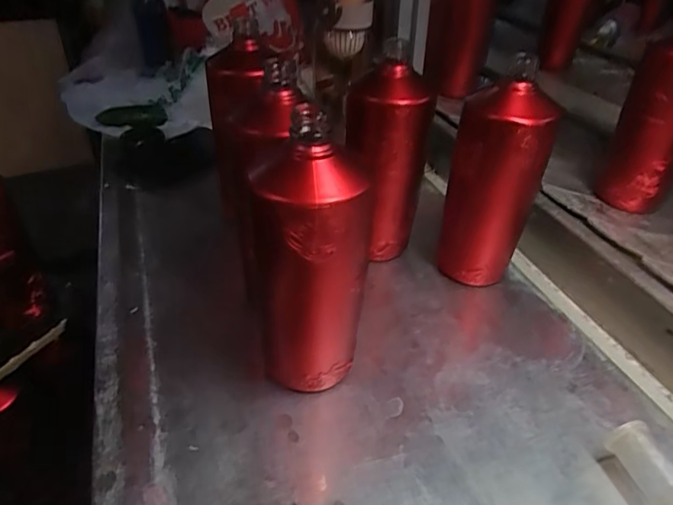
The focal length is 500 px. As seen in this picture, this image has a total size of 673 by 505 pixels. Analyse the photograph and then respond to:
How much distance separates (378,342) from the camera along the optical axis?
450 mm

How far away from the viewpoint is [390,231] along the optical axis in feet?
1.788

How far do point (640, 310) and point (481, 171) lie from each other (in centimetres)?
20.5

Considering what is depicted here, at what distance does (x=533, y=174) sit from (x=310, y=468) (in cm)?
32.0

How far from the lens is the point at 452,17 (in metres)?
0.826

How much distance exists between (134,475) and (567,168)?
68.2 cm

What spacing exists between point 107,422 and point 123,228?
0.289 meters

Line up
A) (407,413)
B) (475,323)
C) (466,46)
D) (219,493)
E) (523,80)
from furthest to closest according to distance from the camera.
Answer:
(466,46) > (475,323) > (523,80) > (407,413) > (219,493)

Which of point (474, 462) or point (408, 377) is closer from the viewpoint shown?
point (474, 462)

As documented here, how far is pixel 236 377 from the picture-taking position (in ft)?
1.348

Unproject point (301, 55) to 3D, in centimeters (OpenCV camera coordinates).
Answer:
(-7.7, -42.6, 107.6)

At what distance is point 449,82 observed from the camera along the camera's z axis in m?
0.906

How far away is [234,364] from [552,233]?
1.272 feet

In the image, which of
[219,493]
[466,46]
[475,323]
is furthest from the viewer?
[466,46]

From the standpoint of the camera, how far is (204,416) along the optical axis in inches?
14.83

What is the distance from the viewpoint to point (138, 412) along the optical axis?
1.239 feet

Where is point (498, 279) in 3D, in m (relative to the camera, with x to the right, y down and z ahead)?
(0.173, 0.029, 0.531)

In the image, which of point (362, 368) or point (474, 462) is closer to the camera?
point (474, 462)

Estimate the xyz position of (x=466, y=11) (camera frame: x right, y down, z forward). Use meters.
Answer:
(0.218, -0.404, 0.834)

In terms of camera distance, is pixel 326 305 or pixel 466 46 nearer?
pixel 326 305

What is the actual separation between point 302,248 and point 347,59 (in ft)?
1.687

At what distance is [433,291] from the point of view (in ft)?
1.714

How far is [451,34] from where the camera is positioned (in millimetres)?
843
